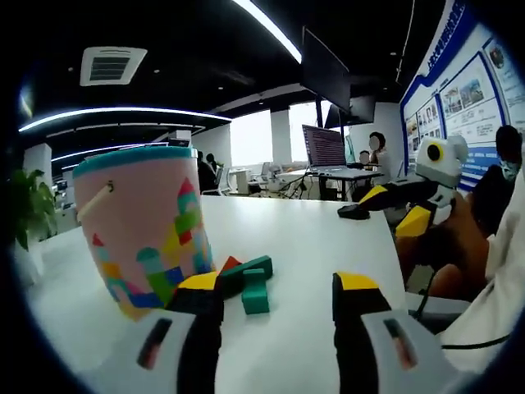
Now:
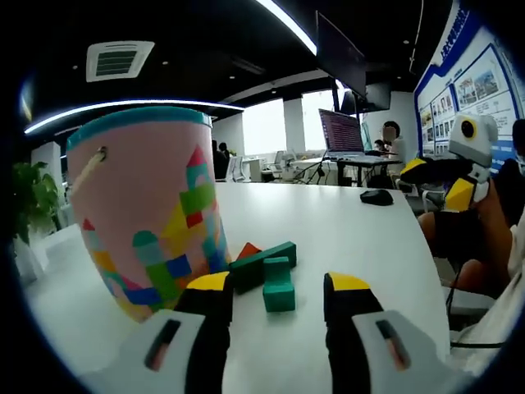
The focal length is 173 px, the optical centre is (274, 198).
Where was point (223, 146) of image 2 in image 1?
[210, 157]
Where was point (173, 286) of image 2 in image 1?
[169, 291]
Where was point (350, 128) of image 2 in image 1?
[333, 143]
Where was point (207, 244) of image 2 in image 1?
[196, 257]
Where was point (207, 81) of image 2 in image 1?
[196, 91]
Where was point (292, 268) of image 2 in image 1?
[268, 277]
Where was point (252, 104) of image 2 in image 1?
[239, 115]
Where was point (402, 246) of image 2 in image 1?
[372, 258]
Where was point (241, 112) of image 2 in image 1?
[229, 122]
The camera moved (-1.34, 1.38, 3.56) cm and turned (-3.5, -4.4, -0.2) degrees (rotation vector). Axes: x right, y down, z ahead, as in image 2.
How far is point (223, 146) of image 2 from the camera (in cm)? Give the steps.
Same point in image 1: (210, 157)
Lens distortion: small
With the camera's turn undone = (210, 157) rotated by (3.5, 4.4, 0.2) degrees = (224, 147)
Parallax in x = 224 - 223 = 1 px, too small to triangulate
Estimated depth: about 342.5 cm
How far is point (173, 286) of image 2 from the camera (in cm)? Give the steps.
Same point in image 1: (169, 291)
Lens distortion: too large to triangulate
Estimated depth: about 12.0 cm
